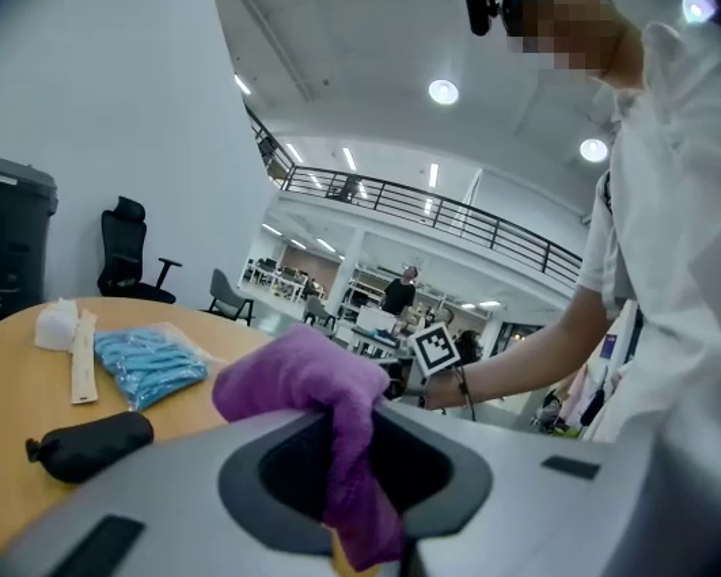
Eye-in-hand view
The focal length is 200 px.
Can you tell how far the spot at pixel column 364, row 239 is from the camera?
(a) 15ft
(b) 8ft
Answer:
(a)
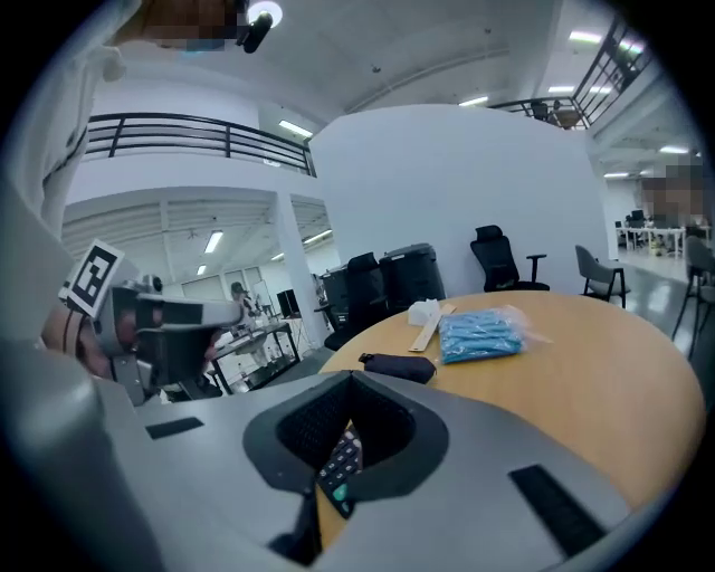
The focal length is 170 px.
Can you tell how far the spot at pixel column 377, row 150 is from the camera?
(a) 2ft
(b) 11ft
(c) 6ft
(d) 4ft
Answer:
(c)
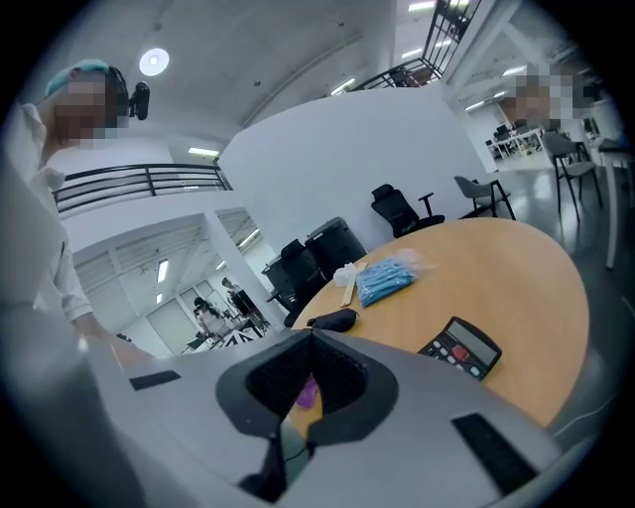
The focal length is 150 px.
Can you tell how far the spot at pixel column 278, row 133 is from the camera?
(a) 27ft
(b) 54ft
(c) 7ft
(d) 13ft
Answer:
(c)
